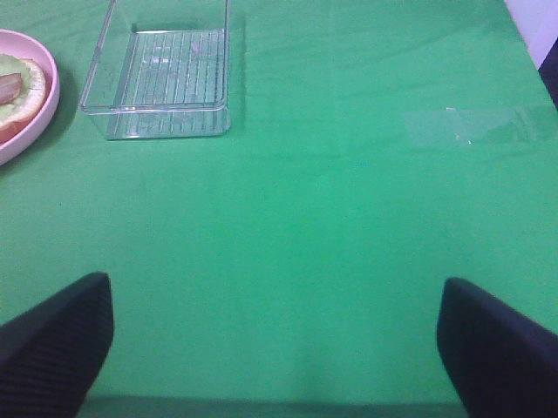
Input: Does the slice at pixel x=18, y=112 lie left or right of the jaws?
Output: Left, judging by the image.
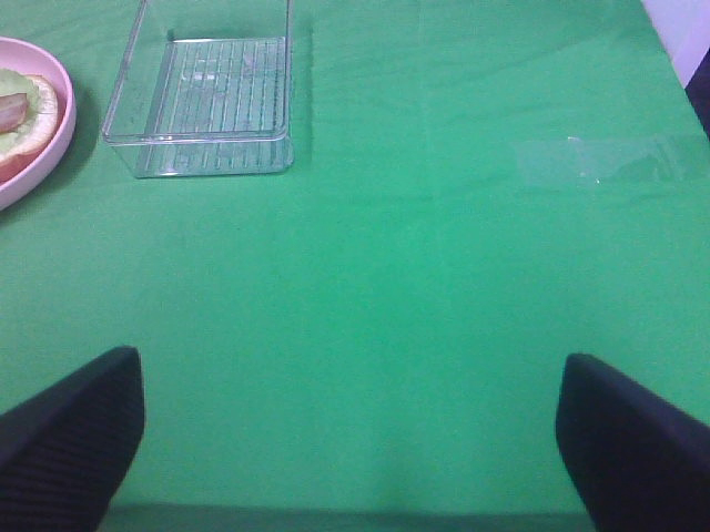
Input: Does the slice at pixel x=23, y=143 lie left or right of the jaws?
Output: Left, judging by the image.
